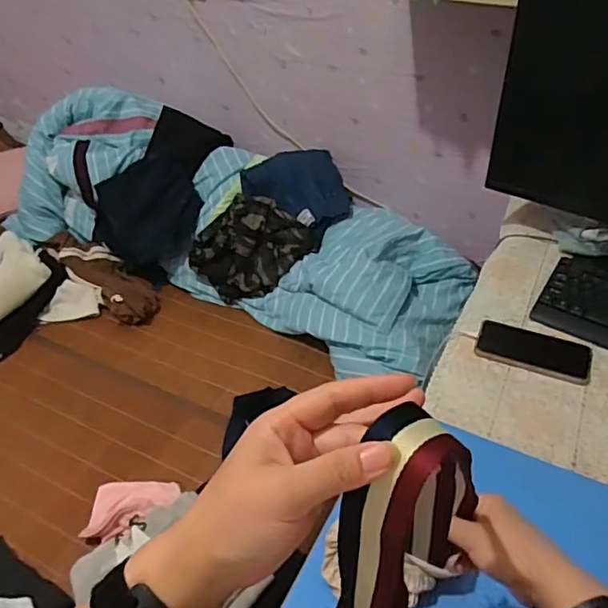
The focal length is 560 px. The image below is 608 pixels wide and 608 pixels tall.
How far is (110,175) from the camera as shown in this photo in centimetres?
149.7

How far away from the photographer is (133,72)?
1758 millimetres

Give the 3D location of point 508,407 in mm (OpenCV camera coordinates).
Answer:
(290, 147, 800)

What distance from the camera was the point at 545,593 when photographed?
386mm

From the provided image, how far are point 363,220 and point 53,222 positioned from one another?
88.8 centimetres

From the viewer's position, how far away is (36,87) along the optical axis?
1.95 meters

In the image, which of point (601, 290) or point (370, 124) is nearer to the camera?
point (601, 290)

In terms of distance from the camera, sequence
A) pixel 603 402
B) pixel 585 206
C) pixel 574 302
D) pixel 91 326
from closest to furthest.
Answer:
pixel 603 402 < pixel 574 302 < pixel 585 206 < pixel 91 326

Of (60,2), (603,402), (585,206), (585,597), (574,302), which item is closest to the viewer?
(585,597)

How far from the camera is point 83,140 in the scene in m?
1.53

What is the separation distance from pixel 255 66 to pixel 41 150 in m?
0.64

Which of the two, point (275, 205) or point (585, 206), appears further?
point (275, 205)

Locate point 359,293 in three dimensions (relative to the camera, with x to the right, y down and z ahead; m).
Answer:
(0.125, -0.024, 1.272)

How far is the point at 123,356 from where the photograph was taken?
1.30 m

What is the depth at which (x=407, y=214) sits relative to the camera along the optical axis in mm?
1582

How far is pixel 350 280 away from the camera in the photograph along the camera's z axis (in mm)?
1296

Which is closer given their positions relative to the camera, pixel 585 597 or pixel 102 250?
pixel 585 597

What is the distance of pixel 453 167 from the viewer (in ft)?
4.75

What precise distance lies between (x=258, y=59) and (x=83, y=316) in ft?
2.71

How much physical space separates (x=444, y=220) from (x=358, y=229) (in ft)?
0.85

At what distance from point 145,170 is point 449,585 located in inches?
48.46

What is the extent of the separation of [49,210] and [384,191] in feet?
3.13

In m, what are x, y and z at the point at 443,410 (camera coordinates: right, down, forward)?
(0.199, 0.153, 0.806)
